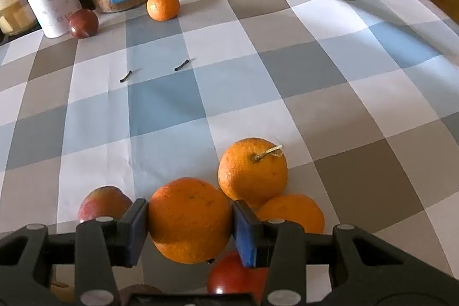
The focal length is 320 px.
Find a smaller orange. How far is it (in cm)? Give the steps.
Pixel: (164, 4)
Opposite edges: (146, 6), (180, 6)
Span in the image = 180 - 146 = 34 px
True span ≈ 3.9 cm
Depth = focal length * true span / span in the image = 320 * 3.9 / 34 = 36.7 cm
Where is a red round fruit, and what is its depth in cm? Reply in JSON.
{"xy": [83, 23], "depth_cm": 35.1}
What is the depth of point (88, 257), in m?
0.070
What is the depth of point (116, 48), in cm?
34.3
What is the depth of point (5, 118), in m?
0.307
